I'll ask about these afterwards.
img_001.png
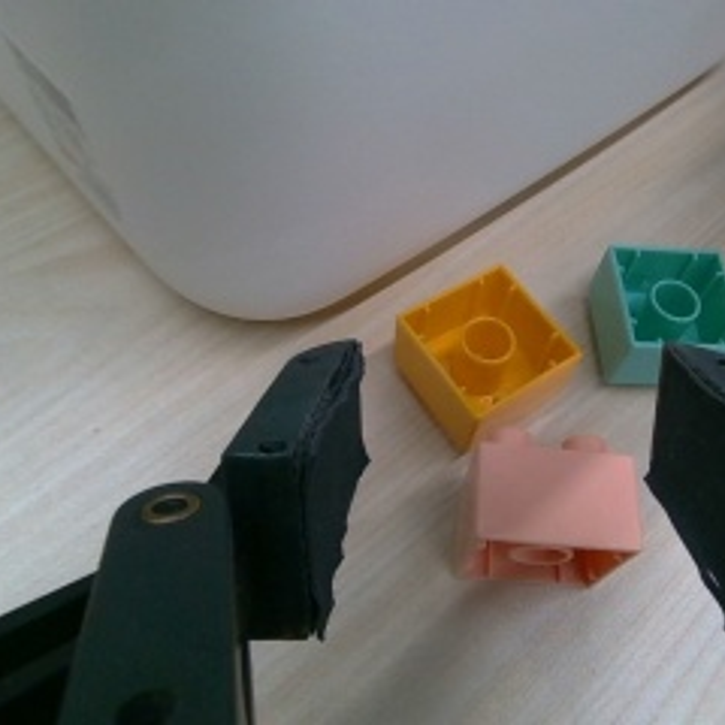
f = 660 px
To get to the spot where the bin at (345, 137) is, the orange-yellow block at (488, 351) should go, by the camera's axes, 2.8cm to the left, 4.0cm up and 3.4cm back.
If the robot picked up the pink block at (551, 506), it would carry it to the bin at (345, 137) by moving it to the left in the frame.
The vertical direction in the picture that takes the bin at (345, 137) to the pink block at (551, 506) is down.
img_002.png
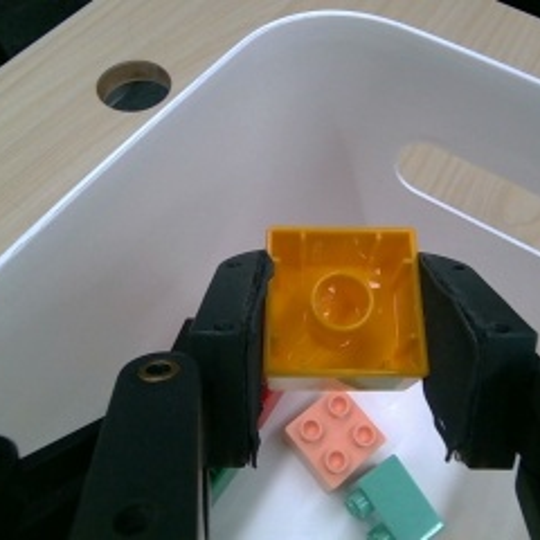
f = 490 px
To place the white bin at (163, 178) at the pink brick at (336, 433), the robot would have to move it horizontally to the right in the image.
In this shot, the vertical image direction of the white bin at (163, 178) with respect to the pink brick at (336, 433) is up.
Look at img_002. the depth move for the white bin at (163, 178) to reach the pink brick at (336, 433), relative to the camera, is farther
